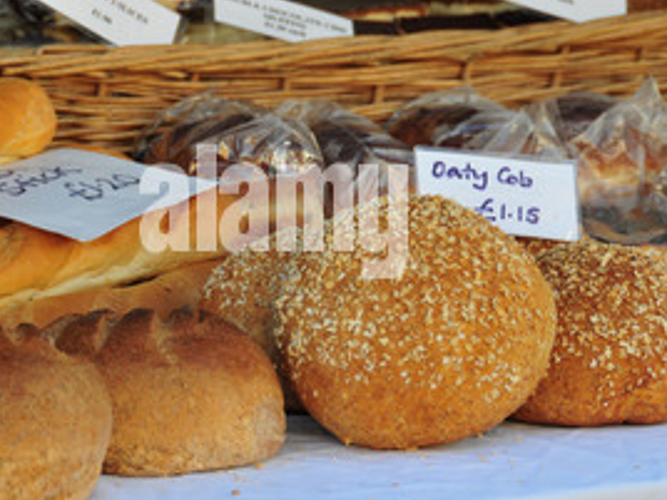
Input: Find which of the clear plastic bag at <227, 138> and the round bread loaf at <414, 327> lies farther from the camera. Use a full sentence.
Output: Looking at the clear plastic bag at <227, 138> and the round bread loaf at <414, 327>, the one further back is the clear plastic bag.
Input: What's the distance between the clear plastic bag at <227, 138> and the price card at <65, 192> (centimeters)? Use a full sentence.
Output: The actual distance between the clear plastic bag at <227, 138> and the price card at <65, 192> is close to 17.6cm.
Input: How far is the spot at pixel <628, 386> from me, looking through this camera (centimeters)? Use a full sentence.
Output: The spot at pixel <628, 386> sits 124.5cm from the camera.
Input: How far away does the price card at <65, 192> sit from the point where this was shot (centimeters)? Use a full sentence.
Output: The price card at <65, 192> sits 133.6cm from the camera.
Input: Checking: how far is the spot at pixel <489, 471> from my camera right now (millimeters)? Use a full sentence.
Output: The spot at pixel <489, 471> lies at roughly 1184mm from the camera.
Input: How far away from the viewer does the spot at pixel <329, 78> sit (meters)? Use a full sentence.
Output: The spot at pixel <329, 78> sits 1.630m from the camera.
